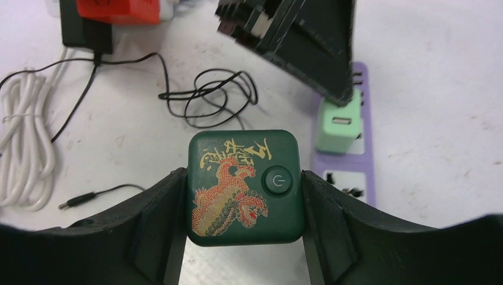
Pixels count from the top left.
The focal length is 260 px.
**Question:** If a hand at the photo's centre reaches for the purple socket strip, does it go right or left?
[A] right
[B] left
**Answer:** [A] right

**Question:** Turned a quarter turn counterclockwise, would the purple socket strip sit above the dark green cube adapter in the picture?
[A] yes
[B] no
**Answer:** [A] yes

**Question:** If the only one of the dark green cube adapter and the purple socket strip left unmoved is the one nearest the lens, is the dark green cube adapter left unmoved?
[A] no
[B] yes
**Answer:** [B] yes

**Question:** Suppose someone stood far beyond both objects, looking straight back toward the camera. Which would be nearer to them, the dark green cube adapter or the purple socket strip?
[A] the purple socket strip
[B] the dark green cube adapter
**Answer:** [A] the purple socket strip

